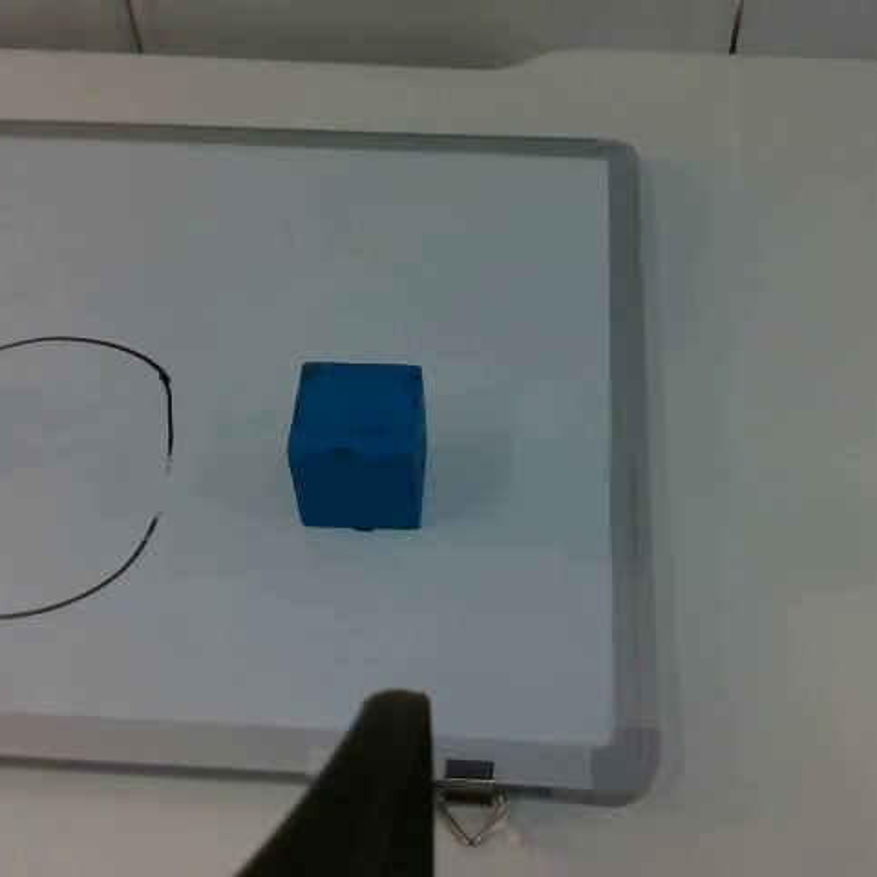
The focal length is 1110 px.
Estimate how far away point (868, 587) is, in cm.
44.8
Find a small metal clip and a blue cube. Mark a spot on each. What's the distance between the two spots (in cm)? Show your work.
Small metal clip: pixel (472, 808), depth: about 39.1 cm
Blue cube: pixel (360, 446), depth: about 42.2 cm
Difference across the image: about 13.4 cm
Depth difference = 42.2 - 39.1 = 3.1 cm
Total distance = sqrt(difference across the image^2 + depth difference^2) = sqrt(13.4^2 + 3.1^2) = 13.8 cm
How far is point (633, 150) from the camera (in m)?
0.633
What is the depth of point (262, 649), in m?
0.429
